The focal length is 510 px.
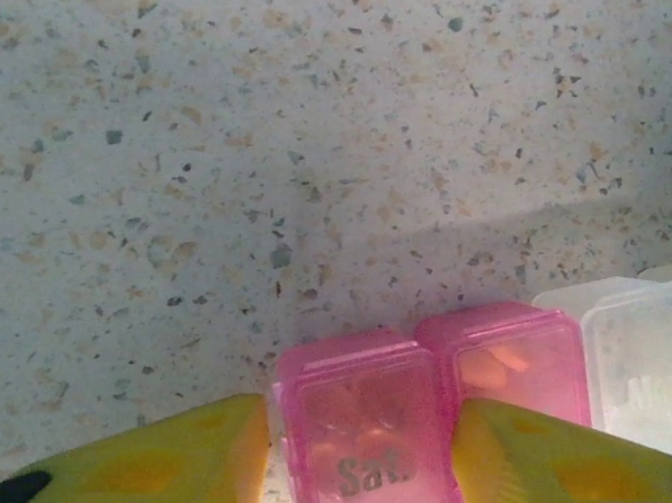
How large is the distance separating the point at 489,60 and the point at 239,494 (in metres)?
0.098

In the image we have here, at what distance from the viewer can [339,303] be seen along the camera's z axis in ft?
0.354

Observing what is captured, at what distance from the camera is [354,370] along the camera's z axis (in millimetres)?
86

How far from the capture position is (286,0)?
0.102 m

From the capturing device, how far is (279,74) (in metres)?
0.102

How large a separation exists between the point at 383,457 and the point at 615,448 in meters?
0.037

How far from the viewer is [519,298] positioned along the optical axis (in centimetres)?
11.6

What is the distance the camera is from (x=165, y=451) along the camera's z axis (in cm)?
7.2

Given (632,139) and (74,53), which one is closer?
(74,53)

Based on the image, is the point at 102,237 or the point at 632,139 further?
the point at 632,139

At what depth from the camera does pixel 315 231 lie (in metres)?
0.106

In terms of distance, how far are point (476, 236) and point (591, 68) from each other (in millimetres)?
49

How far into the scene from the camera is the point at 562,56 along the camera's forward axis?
114 mm

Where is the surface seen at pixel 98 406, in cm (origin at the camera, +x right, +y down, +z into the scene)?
(-4.6, 3.0, 10.0)

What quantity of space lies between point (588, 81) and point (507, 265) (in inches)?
1.87

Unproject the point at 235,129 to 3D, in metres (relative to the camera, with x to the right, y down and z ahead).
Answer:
(-0.020, -0.024, 0.101)

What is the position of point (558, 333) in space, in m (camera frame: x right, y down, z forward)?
(0.041, 0.015, 0.093)

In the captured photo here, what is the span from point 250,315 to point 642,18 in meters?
0.115

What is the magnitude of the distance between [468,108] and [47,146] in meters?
0.085

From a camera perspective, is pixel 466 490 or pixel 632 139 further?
pixel 632 139

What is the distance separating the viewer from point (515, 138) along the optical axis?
11.3 centimetres
